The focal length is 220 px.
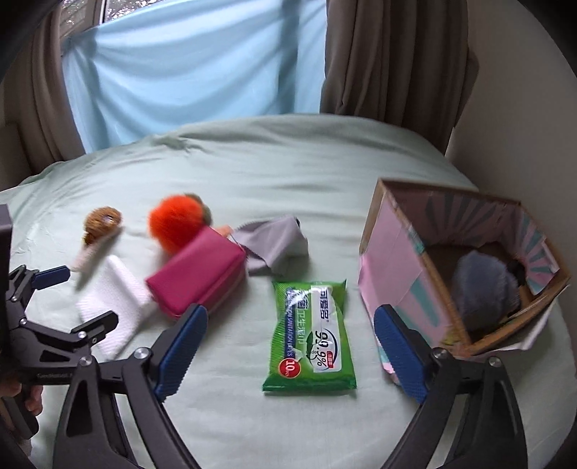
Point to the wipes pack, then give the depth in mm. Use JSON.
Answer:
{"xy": [312, 330], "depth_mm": 176}

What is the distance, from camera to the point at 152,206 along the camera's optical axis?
0.324 m

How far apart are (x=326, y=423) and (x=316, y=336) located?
0.259 feet

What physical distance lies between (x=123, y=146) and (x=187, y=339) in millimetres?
839

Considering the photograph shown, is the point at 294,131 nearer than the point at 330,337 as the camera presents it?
No

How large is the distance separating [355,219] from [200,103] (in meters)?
0.834

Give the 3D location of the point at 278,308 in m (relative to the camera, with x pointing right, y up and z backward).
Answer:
(-0.010, -0.058, -0.204)

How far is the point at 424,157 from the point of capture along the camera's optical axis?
49.9 centimetres

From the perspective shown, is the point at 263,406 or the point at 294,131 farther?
the point at 294,131

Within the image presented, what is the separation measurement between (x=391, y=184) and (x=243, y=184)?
0.253 m

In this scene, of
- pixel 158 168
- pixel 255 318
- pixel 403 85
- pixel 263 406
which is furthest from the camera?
pixel 403 85

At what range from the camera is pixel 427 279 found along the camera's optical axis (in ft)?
0.406

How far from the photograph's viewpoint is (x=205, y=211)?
9.68 inches

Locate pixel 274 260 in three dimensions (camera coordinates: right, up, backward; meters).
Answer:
(-0.014, -0.013, -0.224)

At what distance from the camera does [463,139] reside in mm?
567

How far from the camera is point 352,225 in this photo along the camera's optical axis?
300mm

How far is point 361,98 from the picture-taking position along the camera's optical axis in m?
0.577

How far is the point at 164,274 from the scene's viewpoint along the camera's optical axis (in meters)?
0.186
